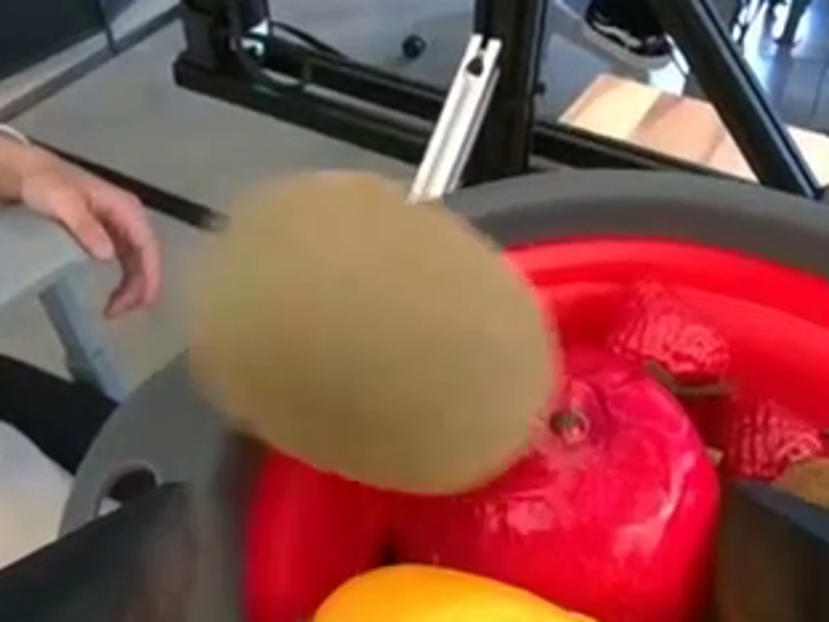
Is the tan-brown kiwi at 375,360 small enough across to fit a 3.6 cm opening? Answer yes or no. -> No.
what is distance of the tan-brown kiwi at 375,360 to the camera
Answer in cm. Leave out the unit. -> 14.6
